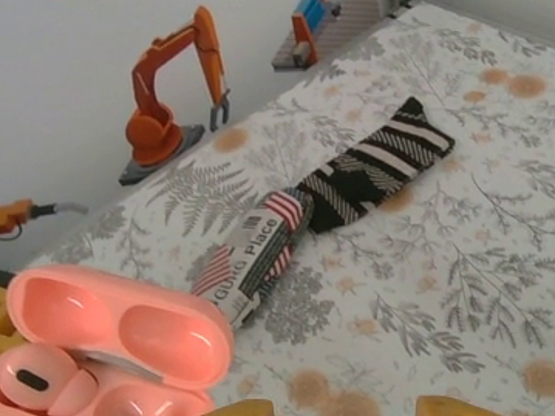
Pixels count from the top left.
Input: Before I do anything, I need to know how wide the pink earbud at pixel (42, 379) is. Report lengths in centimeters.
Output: 1.5
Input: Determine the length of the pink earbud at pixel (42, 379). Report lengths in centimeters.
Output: 2.2
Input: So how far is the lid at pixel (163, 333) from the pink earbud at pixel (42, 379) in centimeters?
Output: 2.9
